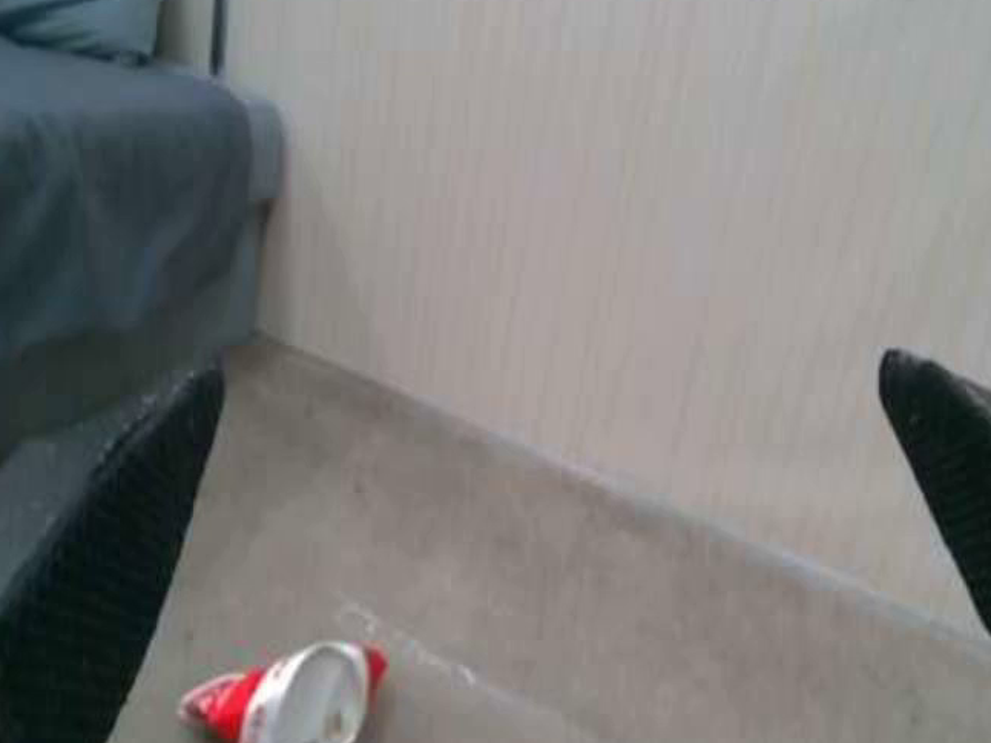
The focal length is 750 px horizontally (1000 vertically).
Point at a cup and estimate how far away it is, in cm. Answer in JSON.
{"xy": [286, 706], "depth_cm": 55.7}
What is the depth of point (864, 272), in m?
0.906
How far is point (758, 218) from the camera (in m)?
0.934
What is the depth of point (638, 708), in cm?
71.3
